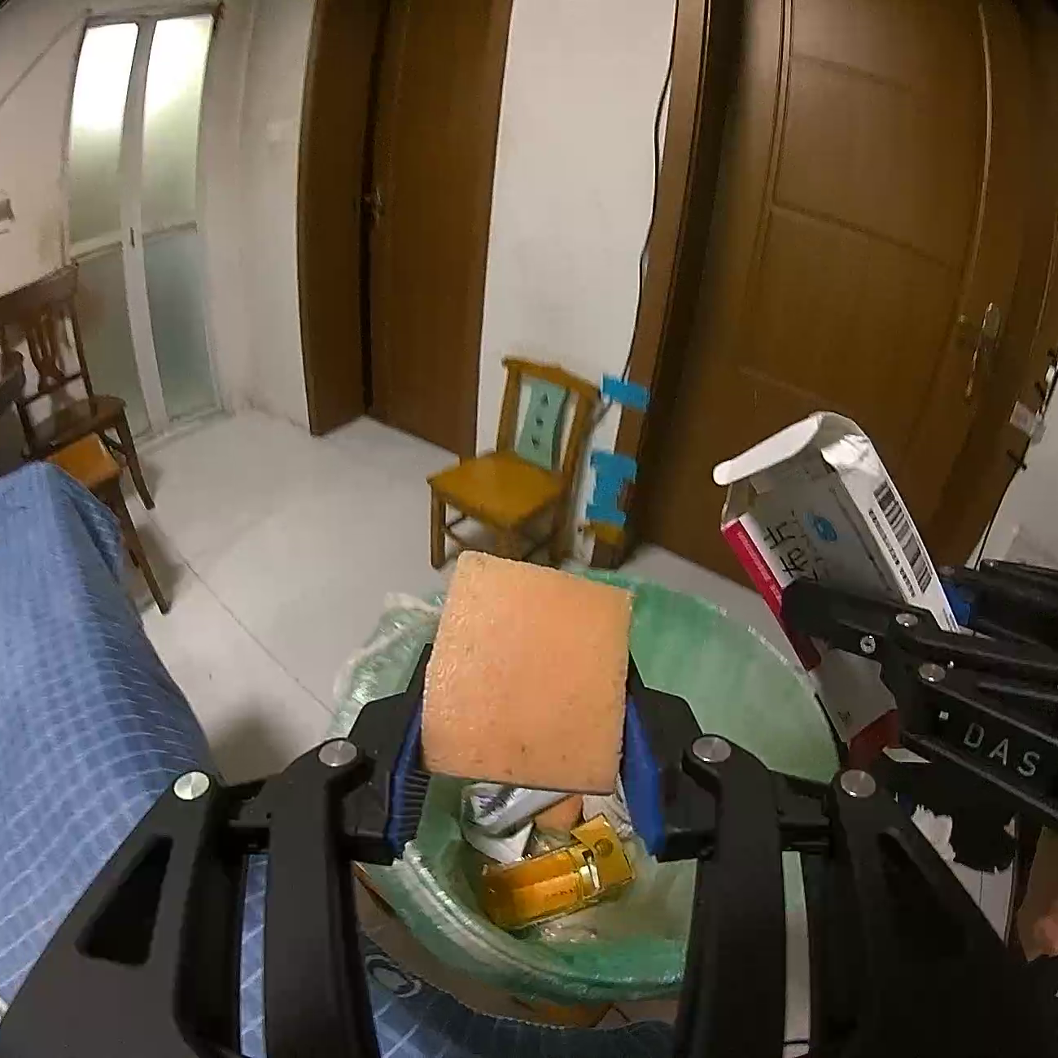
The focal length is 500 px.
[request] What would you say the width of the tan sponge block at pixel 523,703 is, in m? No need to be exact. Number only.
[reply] 0.04
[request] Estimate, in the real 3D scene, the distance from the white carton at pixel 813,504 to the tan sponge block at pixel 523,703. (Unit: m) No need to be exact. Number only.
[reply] 0.10
